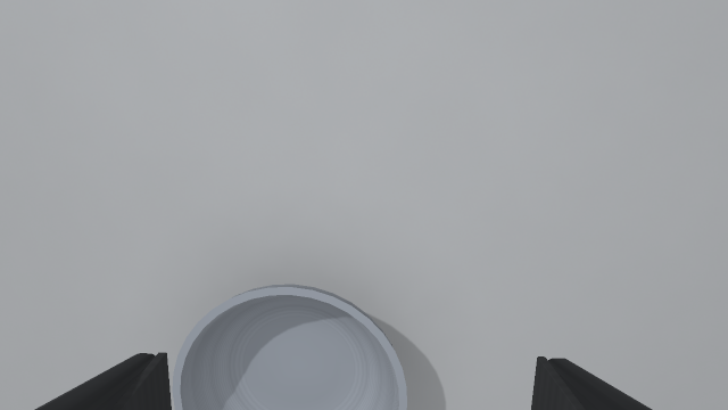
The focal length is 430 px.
**Question:** What depth does the camera see the bowl near (288, 355) at, in cm? Round it.
**Answer:** 18

**Question:** What's the camera depth reading for the point at (410, 296), in cm? Round it.
**Answer:** 18

**Question:** Say the depth of the point at (614, 57). (in cm) Round it.
**Answer:** 16

**Question:** What's the straight distance from the point at (420, 221) over to the bowl near (288, 355), in cm? Round it.
**Answer:** 8

